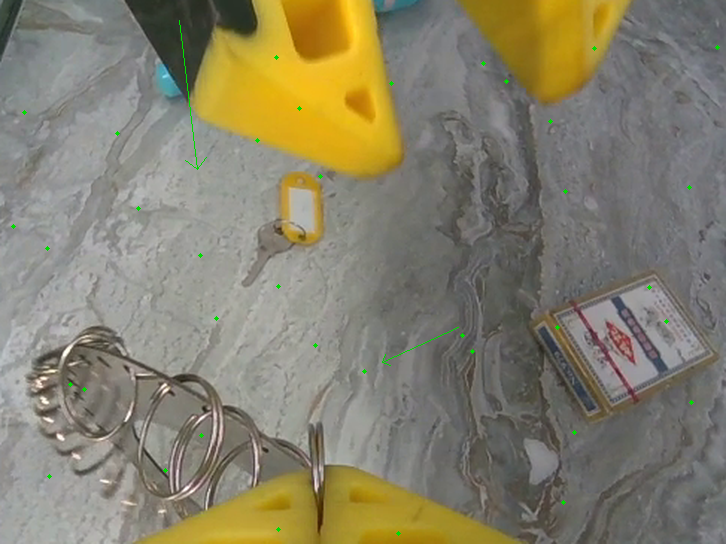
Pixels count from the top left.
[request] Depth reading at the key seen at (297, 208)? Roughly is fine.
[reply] 12 in
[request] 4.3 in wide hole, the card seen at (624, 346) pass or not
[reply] yes
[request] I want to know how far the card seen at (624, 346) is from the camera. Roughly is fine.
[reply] 12 in
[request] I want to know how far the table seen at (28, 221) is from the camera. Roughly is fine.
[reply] 11 in
